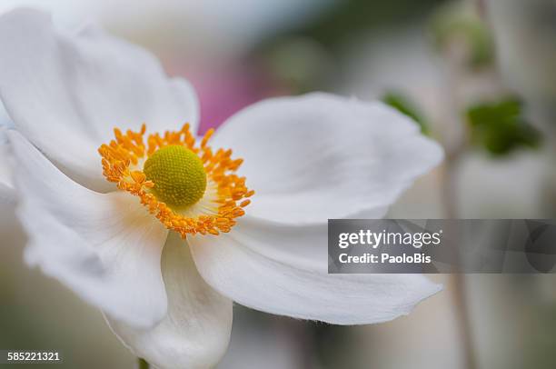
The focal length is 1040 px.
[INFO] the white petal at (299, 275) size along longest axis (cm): 3
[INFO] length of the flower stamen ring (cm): 2
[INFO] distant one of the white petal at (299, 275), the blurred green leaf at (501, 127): blurred green leaf
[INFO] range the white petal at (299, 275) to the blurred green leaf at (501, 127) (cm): 9
